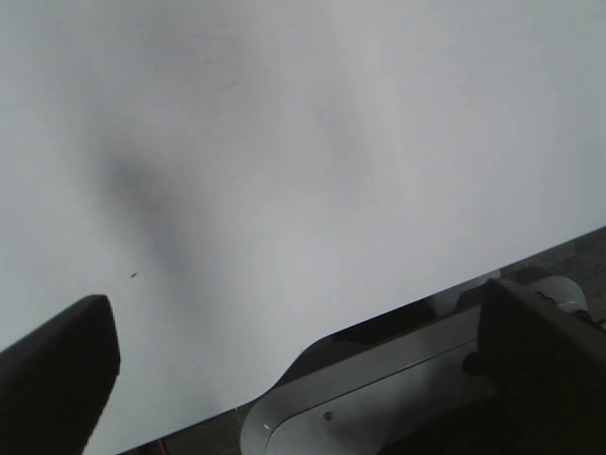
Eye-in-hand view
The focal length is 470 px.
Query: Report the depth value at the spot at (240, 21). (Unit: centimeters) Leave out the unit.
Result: 26.7
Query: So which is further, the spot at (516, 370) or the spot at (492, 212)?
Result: spot at (492, 212)
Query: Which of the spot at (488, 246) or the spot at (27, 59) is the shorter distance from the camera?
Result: spot at (27, 59)
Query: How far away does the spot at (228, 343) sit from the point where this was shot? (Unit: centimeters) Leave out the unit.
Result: 30.2
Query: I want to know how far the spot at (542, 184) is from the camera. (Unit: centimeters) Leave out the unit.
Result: 34.5
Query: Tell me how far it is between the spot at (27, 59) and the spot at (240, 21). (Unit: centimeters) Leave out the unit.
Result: 11.3
